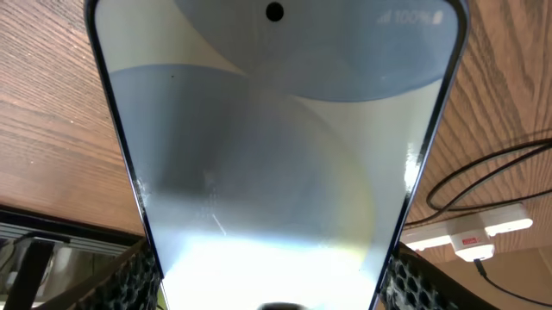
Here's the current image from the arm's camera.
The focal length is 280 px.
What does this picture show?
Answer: A phone with a shiny, reflective screen is held between two black textured gripper fingers above a wooden surface, with a white power strip and black cables to the right.
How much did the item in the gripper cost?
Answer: Can't tell from the photo.
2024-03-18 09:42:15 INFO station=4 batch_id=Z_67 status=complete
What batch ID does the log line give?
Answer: Z_67
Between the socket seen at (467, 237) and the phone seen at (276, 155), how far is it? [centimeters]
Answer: 45.3 centimetres.
